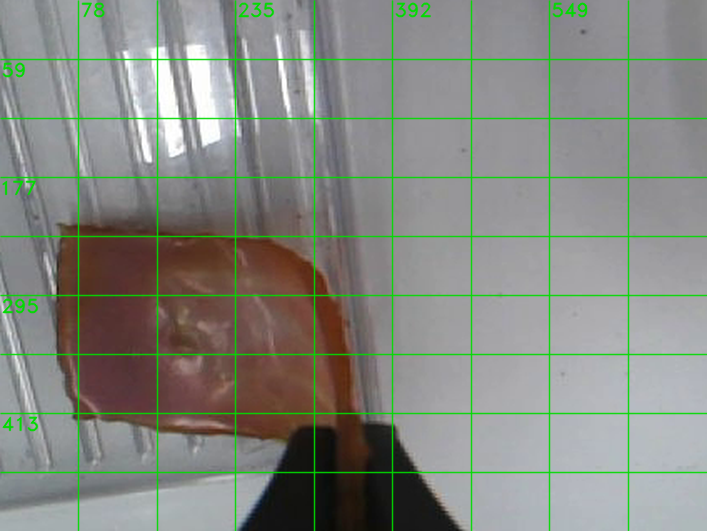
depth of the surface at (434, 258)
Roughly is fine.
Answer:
7 inches.
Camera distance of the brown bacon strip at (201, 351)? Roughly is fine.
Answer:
6 inches.
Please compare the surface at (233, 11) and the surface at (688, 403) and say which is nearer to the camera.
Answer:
The surface at (233, 11).
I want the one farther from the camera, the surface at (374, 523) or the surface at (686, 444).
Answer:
The surface at (686, 444).
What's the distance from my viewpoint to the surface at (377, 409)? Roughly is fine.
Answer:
7 inches.
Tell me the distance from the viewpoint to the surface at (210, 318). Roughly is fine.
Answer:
6 inches.
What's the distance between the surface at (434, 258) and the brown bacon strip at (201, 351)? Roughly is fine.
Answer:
2 inches.
